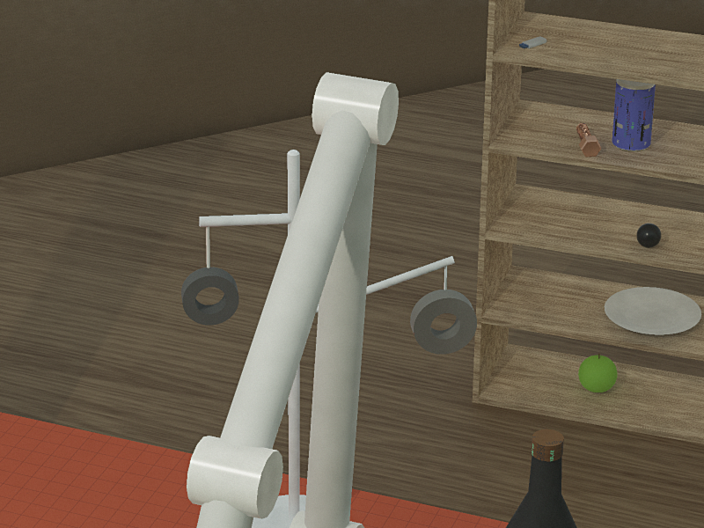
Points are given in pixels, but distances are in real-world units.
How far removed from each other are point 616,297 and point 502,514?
498 millimetres

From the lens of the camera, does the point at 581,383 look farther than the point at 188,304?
Yes

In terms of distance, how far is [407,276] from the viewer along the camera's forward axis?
2.414 m

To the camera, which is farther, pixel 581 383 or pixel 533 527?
pixel 581 383

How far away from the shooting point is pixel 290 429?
248.3 cm

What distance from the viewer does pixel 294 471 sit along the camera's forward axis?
8.227 ft

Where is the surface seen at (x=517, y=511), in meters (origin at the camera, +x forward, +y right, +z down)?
(2.217, 0.160, 0.240)

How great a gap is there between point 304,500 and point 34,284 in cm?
204.3

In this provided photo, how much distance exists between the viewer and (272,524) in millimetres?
2545

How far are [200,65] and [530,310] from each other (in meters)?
1.271

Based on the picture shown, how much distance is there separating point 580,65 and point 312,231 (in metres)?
1.893

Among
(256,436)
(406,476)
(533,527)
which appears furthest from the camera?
(406,476)

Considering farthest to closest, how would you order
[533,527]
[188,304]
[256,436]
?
[188,304] > [533,527] > [256,436]

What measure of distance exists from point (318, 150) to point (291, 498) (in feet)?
2.002

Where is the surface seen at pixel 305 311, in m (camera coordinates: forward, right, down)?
(1.951, -0.039, 0.041)

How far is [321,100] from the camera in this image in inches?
80.63

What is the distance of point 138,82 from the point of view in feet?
16.427

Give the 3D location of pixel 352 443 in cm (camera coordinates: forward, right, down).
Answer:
(216.8, 0.0, 17.0)

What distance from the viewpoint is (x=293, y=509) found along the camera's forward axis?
2.531 m

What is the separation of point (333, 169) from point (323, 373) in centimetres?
22.4

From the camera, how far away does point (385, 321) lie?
4.420m

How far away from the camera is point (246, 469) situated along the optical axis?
1.861 metres
